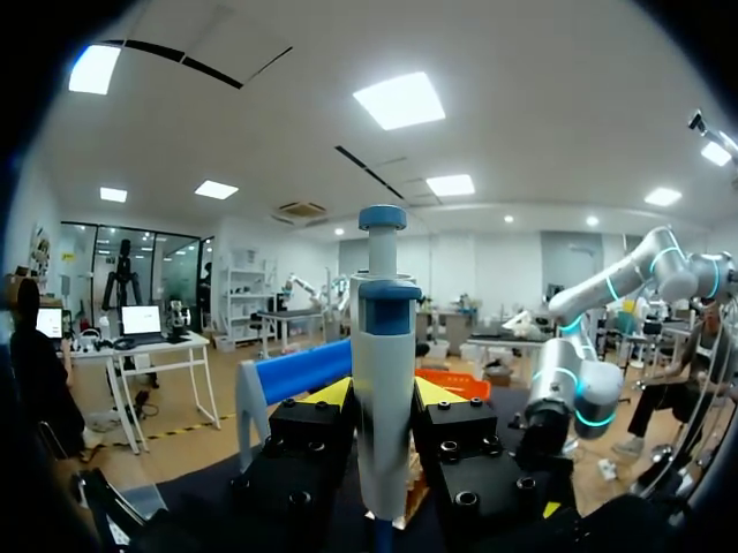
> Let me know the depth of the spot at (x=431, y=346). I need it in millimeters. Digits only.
3743
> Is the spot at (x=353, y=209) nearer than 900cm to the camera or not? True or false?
True.
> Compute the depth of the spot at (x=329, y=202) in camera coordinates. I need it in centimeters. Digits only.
396.3
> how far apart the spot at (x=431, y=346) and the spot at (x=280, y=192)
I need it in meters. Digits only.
3.391
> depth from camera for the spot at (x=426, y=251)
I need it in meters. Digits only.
5.679
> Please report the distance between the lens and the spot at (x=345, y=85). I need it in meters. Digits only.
1.374
